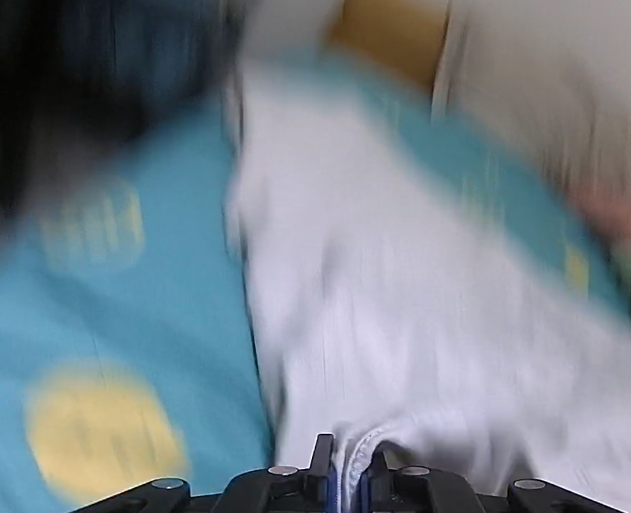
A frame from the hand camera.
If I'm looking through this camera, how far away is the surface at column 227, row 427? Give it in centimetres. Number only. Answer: 23
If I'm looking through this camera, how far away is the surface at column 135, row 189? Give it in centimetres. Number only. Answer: 37
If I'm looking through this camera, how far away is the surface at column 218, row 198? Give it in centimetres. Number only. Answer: 39
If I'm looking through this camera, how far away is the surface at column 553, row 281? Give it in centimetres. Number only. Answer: 62
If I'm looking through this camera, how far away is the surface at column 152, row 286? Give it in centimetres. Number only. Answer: 29
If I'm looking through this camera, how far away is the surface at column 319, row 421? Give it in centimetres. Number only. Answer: 24
